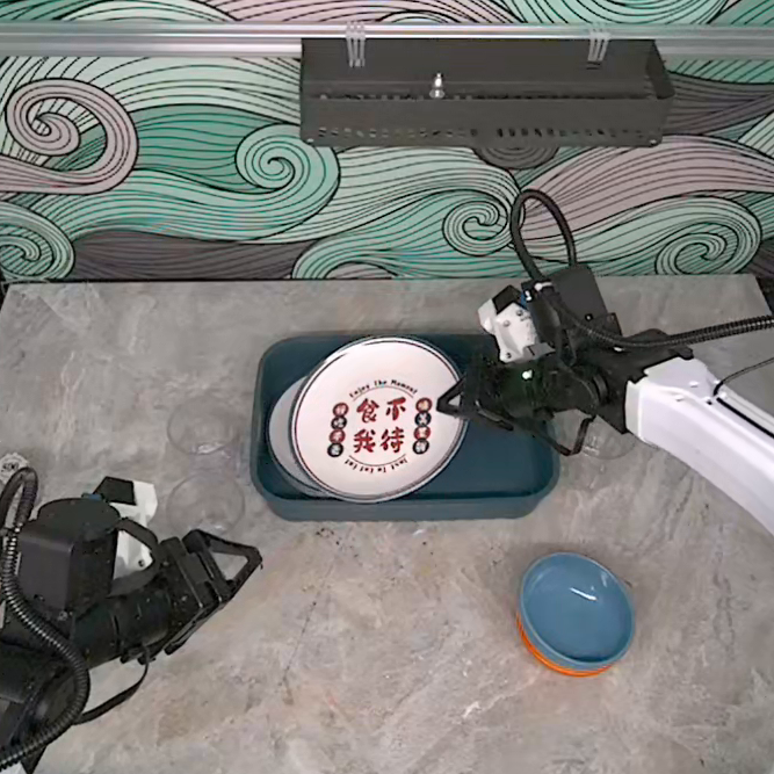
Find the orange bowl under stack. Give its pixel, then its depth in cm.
(577, 673), 83.5 cm
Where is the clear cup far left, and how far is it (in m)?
(200, 429), 1.060 m
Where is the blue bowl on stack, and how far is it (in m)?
(574, 609), 0.860 m
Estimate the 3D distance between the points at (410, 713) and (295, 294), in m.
0.614
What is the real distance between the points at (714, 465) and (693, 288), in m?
0.731
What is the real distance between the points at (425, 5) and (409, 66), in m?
0.073
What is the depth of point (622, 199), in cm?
119.5
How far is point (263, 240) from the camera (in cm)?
124.1
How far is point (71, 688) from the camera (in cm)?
55.7
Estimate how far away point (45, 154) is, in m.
1.129
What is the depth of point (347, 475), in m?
0.886
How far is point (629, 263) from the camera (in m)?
1.277
